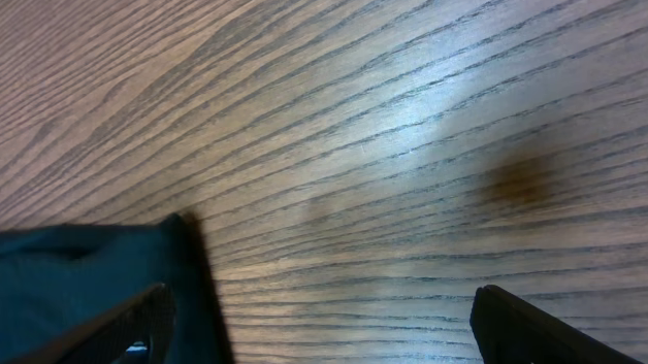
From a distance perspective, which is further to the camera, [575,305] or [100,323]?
[575,305]

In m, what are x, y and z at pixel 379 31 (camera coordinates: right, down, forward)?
(0.023, -0.062, 0.136)

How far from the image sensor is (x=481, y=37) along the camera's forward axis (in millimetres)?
123

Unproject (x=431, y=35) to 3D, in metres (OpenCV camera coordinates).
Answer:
(0.042, -0.057, 0.129)

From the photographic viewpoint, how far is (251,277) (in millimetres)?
178

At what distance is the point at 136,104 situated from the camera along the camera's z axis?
0.625 feet

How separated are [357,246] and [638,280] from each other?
0.101 meters

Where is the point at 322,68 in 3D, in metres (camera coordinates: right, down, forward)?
(-0.001, -0.050, 0.147)

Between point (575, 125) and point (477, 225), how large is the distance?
1.93 inches

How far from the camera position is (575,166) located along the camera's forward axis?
0.118 meters

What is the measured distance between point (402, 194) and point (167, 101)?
135 millimetres

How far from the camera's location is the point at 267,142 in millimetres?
163

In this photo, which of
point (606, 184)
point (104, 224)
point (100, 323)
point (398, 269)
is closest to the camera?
point (100, 323)

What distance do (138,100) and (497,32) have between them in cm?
18.3

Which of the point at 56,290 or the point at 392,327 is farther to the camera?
the point at 56,290

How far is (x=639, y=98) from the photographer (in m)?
0.109

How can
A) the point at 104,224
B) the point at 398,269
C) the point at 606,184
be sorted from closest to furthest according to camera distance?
1. the point at 606,184
2. the point at 398,269
3. the point at 104,224

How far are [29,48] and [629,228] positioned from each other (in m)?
0.336

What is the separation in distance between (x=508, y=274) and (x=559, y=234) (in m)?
0.024

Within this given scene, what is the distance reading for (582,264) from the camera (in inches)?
4.78

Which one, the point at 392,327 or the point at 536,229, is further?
the point at 392,327

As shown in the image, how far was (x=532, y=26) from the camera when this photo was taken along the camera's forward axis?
117 mm

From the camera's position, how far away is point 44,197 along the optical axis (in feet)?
0.773
